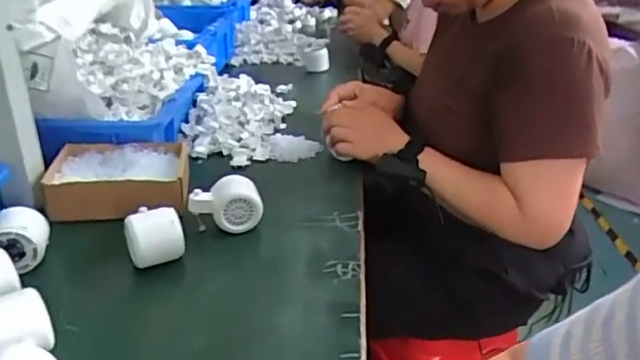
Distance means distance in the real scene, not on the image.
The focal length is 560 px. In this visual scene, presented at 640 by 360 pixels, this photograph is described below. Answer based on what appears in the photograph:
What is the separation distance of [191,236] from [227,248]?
0.159 feet

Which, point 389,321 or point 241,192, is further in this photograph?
point 389,321

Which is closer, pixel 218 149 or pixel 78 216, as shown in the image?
pixel 78 216

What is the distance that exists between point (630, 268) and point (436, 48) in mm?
1836

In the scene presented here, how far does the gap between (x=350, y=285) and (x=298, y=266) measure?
7.3 centimetres

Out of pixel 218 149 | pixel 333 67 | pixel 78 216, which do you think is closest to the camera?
pixel 78 216

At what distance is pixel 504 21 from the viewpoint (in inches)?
34.56

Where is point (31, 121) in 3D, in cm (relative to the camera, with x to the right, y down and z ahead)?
(-36.2, -7.3, 71.2)

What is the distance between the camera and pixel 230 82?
1.119 metres

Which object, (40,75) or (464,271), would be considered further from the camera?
(464,271)

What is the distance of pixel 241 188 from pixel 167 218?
0.339 ft

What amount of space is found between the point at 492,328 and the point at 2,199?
0.767 m

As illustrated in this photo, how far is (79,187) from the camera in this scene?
0.699 meters

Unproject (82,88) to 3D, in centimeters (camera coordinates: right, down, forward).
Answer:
(-34.9, -13.4, 83.4)

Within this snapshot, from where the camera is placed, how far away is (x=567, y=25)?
0.767m

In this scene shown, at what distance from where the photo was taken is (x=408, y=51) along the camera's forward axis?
1.822 m

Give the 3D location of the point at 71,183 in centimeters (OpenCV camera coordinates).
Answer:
(-30.8, 0.5, 70.0)

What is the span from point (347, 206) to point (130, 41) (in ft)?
2.060

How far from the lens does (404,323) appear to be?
88.0 cm

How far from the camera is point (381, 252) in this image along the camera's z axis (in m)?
0.840

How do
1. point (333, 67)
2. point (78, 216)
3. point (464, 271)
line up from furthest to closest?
point (333, 67) > point (464, 271) > point (78, 216)

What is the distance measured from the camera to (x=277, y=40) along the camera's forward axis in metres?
1.909

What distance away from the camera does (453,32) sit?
1032 millimetres
